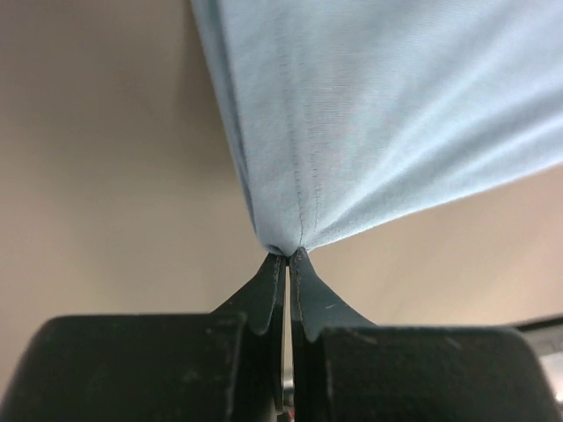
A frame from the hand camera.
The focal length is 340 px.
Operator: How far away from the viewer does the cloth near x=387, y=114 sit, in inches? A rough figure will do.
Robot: 6 inches.
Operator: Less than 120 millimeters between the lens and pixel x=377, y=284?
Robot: No.
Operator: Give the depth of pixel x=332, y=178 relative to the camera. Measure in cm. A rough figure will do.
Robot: 17 centimeters.
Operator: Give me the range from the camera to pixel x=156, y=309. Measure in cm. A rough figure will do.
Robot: 23 centimeters.
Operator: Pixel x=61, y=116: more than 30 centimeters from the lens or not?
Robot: No.
